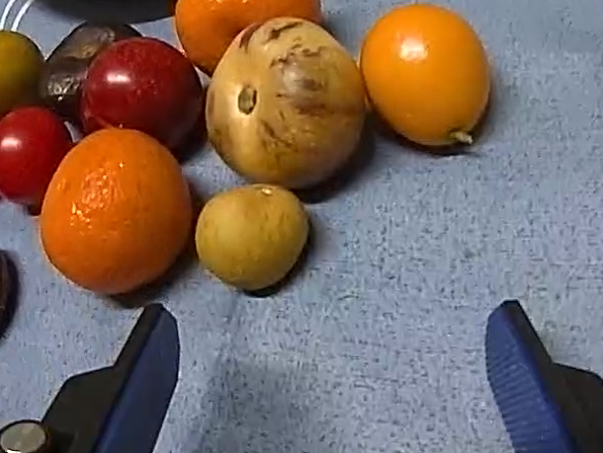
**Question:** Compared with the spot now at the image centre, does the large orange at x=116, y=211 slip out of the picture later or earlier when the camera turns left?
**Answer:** later

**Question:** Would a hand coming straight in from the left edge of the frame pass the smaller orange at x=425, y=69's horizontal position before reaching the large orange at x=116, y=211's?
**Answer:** no

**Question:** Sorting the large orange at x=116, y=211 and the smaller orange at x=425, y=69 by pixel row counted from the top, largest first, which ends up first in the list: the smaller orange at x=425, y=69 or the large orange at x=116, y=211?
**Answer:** the large orange

